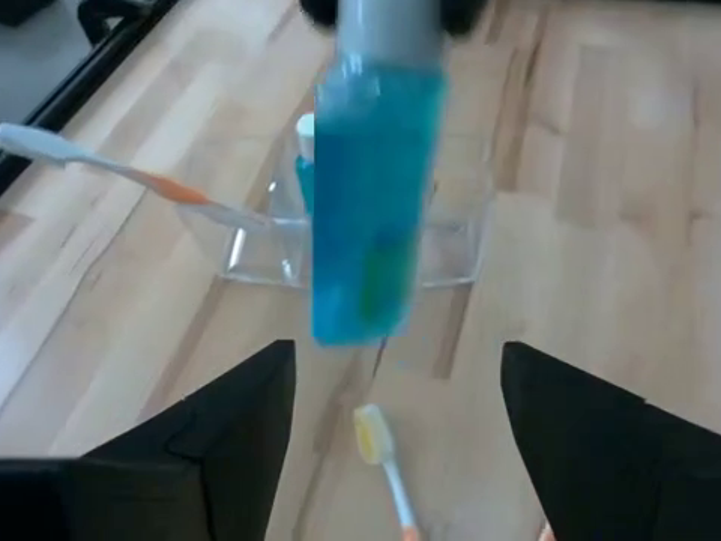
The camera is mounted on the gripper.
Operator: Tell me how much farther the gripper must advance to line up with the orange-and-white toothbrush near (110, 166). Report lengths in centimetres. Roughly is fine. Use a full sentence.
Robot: The remaining forward travel before the fingers are even with the orange-and-white toothbrush near (110, 166) is 15 cm.
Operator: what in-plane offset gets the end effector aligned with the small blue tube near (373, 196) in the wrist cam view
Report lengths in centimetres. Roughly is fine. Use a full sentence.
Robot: Aiming the tool tip at the small blue tube near (373, 196) without moving forward requires 1 cm to the left and 4 cm up.
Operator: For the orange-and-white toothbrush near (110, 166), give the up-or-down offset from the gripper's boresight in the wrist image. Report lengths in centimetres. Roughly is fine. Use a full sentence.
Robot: The vertical component of the orange-and-white toothbrush near (110, 166)'s offset from the gripper axis, in the wrist image, is 2 cm up.
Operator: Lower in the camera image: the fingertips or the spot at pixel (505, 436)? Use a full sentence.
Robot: The spot at pixel (505, 436) is lower in the camera image.
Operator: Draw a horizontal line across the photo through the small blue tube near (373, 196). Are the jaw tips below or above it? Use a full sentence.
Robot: In the photo, the jaw tips are below the small blue tube near (373, 196).
